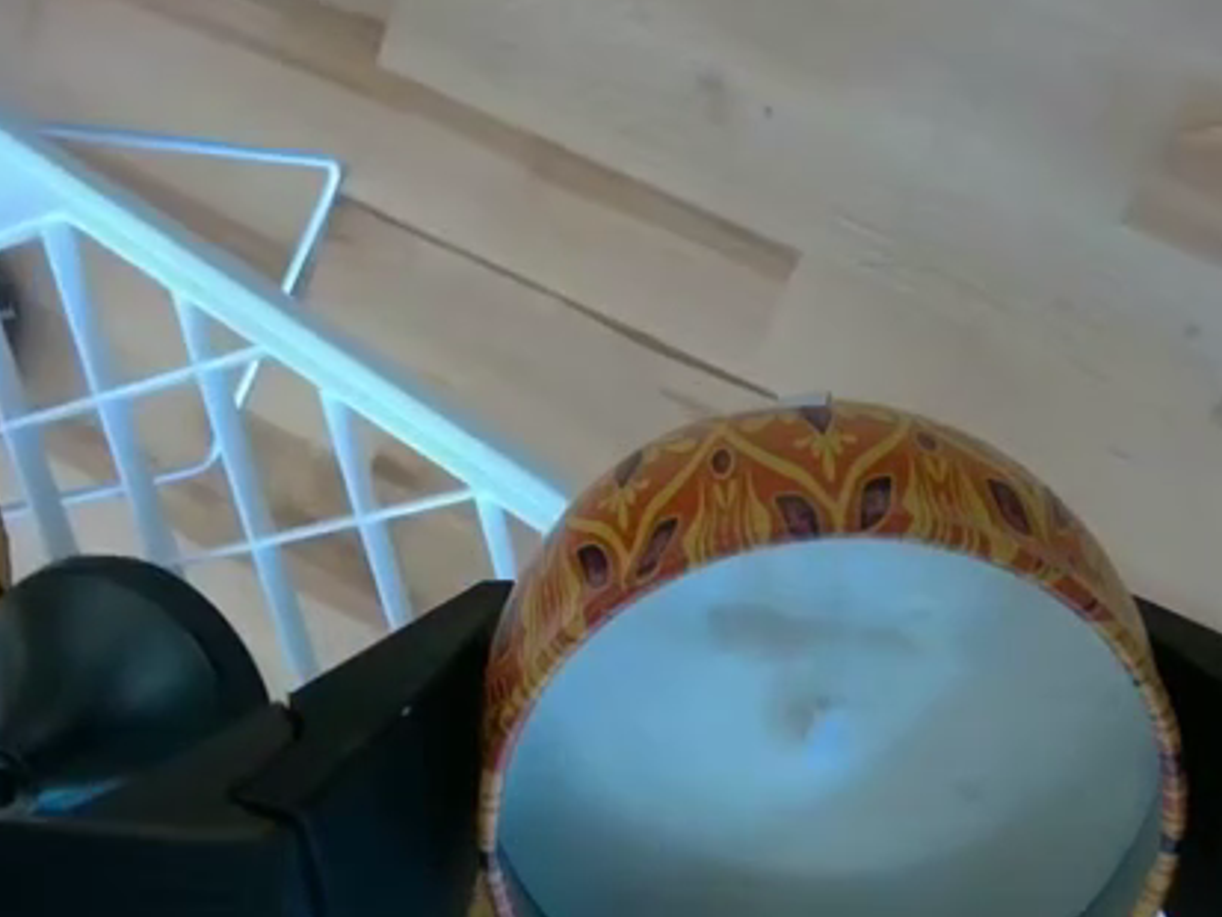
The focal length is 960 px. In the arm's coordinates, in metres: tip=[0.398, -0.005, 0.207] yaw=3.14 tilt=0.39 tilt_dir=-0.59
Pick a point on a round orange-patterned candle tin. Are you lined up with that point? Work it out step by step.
Round orange-patterned candle tin: pixel (826, 702)
Going straight down, the gripper lands at: (804, 626)
Error right in the picture ≈ 0.008 m
Error up in the picture ≈ 0.001 m
Picture right, in the arm's axes = (cos(yaw), sin(yaw)) = (cos(3.14), sin(3.14)) = (-1.000, 0.002)
Picture up, in the arm's axes = (-sin(yaw), cos(yaw)) = (-0.002, -1.000)
Move = error right × picture right + error up × picture up = 0.008 × (-1.000, 0.002) + 0.001 × (-0.002, -1.000) = (-0.008, -0.001) m
New position = tip + move = (0.398, -0.005) + (-0.008, -0.001) = (0.390, -0.006) m
Distance to move = √((-0.008)² + (-0.001)²) = 0.008 m
Lined up (within 0.02 m)? 0.008 < 0.02, so yes
